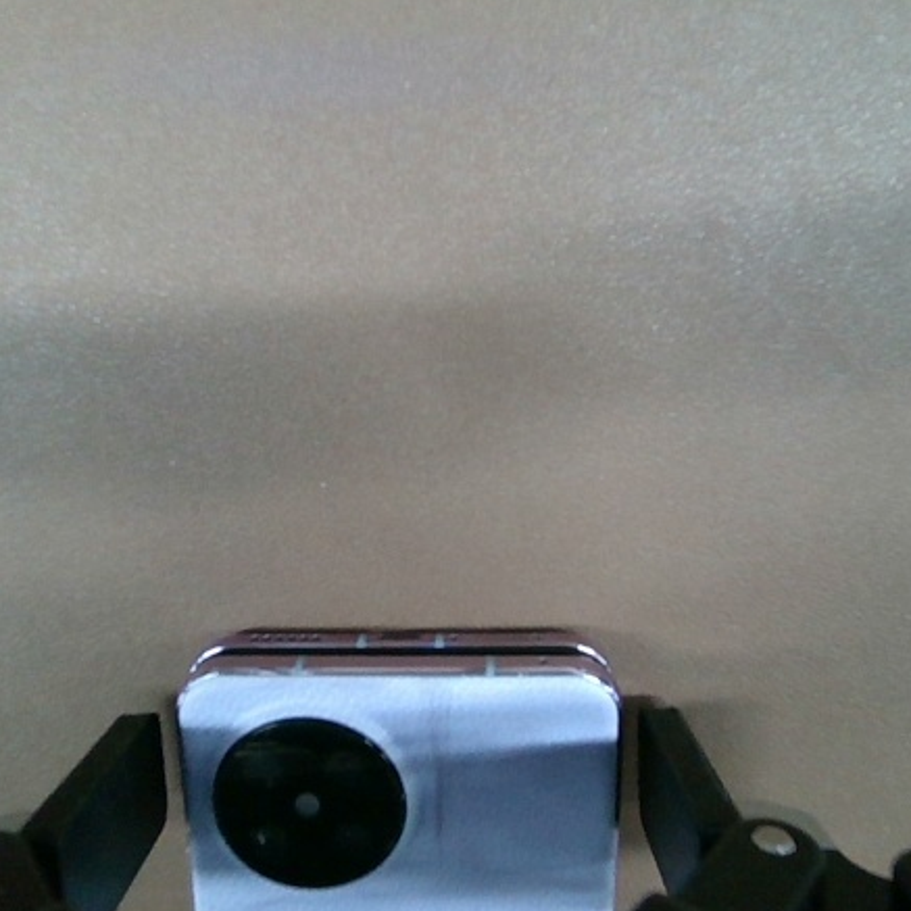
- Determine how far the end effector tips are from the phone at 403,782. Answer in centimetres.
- It's 3.1cm.
